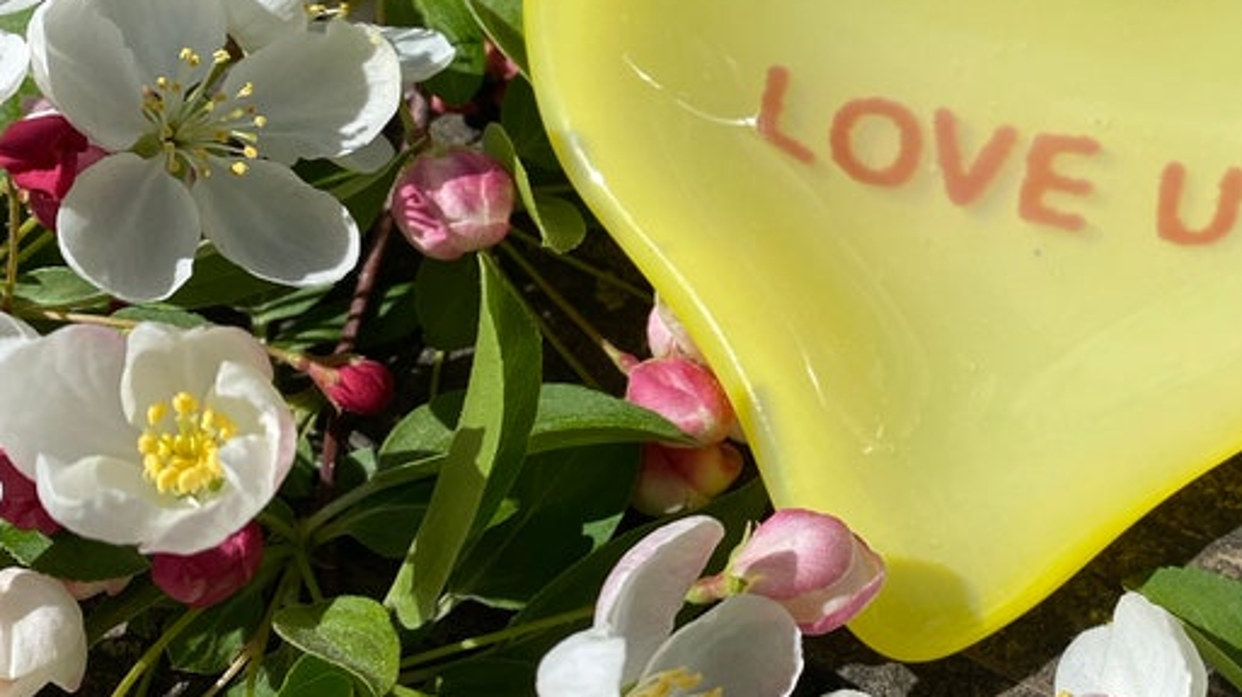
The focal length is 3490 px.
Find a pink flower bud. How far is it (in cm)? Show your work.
Location: (807, 569)
Opposite edges: (739, 548), (880, 589)
Apparent span = √((880 − 739)² + (589 − 548)²) = 147 px
True span ≈ 1.1 cm
Distance = focal length × true span ÷ apparent span = 3490 × 1.1 ÷ 147 = 26.1 cm
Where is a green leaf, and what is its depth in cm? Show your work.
Location: (475, 446)
Opposite edges: (415, 625), (521, 303)
Apparent span = √((521 − 415)² + (625 − 303)²) = 339 px
True span ≈ 2.5 cm
Distance = focal length × true span ÷ apparent span = 3490 × 2.5 ÷ 339 = 25.7 cm
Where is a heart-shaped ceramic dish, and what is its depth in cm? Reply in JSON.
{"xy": [991, 136], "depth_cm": 28.8}
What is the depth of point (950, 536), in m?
0.27
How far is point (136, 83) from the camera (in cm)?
26.0
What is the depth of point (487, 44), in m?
0.29
